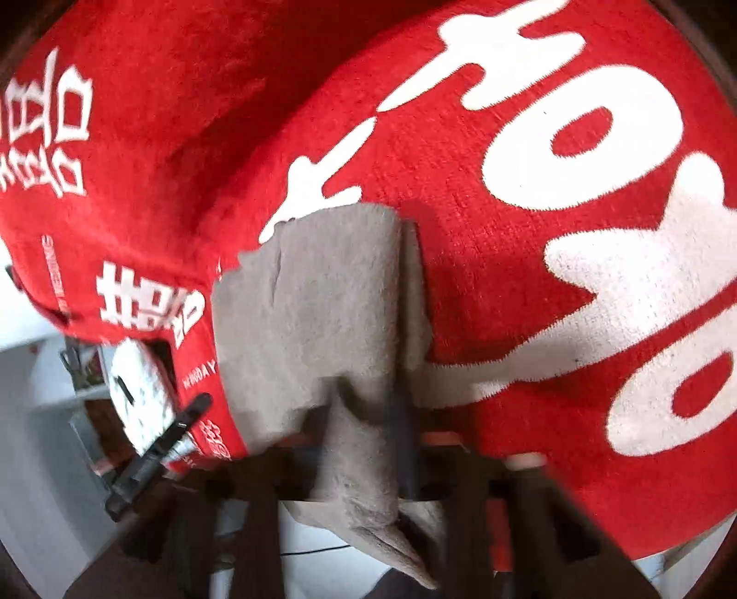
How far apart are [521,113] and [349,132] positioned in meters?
0.137

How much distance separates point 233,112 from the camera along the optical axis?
207 mm

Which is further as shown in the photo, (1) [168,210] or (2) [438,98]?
(1) [168,210]

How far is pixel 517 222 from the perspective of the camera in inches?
4.84

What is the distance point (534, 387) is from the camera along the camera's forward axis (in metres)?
0.122

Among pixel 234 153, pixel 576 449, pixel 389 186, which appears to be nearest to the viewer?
pixel 576 449

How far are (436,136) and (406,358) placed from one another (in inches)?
5.33

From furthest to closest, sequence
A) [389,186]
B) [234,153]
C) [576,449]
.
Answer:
1. [234,153]
2. [389,186]
3. [576,449]

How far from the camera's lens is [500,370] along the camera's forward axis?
13.5cm

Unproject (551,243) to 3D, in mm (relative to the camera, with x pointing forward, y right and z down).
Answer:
(112, 91, -34)

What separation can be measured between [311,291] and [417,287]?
0.058 m

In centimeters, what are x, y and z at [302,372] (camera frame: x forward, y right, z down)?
(15.7, -3.4, 3.4)

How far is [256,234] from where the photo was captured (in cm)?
31.0

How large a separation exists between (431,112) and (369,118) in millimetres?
57

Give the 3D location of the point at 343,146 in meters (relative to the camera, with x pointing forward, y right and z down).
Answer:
(0.204, -0.015, -0.136)

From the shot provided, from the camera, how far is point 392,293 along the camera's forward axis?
131 millimetres

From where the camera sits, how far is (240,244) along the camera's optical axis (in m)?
0.345

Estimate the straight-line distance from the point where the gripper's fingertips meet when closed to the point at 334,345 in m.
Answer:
0.027

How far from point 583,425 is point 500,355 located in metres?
0.062

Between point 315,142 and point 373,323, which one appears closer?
point 373,323

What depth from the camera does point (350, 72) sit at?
19.1 centimetres

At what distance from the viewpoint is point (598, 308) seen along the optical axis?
98 millimetres

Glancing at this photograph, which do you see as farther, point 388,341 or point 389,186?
point 389,186

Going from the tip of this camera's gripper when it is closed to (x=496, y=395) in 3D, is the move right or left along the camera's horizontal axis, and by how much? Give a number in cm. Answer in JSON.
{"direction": "right", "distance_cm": 7.1}

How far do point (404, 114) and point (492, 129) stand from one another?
0.069 m

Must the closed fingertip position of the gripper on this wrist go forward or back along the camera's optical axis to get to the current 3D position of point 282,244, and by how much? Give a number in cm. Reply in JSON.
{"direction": "forward", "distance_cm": 6.2}

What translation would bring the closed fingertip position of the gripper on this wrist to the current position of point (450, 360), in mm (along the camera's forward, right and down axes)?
(26, 49, -10)
